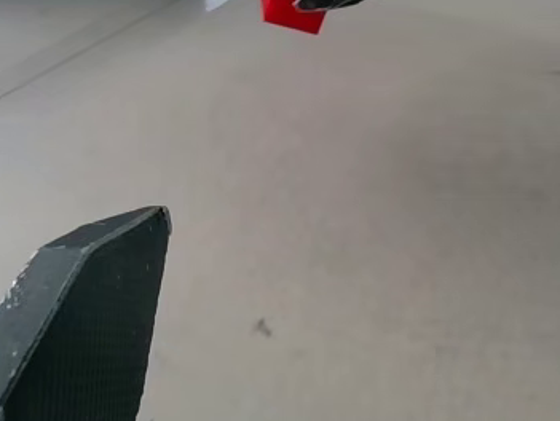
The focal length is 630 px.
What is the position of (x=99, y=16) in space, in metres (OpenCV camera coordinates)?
(-0.112, -0.122, 0.399)

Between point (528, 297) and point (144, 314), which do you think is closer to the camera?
point (144, 314)

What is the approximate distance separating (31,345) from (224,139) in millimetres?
247

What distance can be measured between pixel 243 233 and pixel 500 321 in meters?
0.108

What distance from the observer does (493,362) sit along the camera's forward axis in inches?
8.67

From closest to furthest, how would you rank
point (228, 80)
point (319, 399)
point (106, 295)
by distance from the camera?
1. point (106, 295)
2. point (319, 399)
3. point (228, 80)

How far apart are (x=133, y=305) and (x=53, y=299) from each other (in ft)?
0.064

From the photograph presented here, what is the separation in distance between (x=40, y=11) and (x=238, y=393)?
293 millimetres

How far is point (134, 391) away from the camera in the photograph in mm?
88

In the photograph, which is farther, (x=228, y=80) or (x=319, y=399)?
(x=228, y=80)

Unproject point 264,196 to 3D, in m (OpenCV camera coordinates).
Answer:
(-0.007, -0.006, 0.279)

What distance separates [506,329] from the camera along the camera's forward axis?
0.756ft

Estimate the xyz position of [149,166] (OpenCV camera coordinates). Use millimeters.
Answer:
(-59, -20, 292)

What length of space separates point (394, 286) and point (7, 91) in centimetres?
22.3

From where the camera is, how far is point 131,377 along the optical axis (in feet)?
0.285

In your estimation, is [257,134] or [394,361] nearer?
[394,361]

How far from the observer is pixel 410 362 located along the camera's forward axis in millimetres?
223

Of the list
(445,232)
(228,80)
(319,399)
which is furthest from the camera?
(228,80)

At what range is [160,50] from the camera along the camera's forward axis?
14.56 inches

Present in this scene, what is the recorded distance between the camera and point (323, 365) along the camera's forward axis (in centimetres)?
22.4

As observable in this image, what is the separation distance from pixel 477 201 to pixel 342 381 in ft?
0.372

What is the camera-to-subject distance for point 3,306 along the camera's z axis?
2.75 inches

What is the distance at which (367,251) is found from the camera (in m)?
0.261
